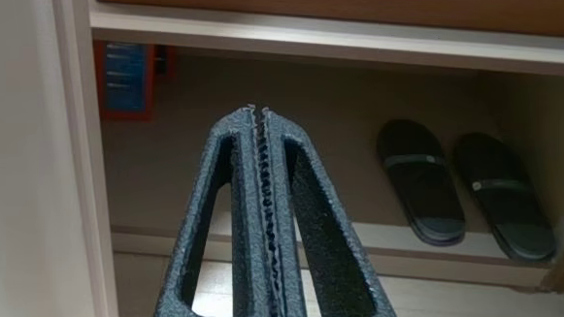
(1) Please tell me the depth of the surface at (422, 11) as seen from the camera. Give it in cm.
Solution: I'd estimate 78.1 cm.
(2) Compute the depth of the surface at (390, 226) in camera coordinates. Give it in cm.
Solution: Its depth is about 104.8 cm.
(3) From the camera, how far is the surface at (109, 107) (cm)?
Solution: Maybe 113.6 cm.
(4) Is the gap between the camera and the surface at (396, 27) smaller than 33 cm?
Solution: No
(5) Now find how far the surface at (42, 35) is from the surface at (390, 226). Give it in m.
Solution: They're about 0.691 m apart.
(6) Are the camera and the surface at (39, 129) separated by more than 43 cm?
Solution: Yes
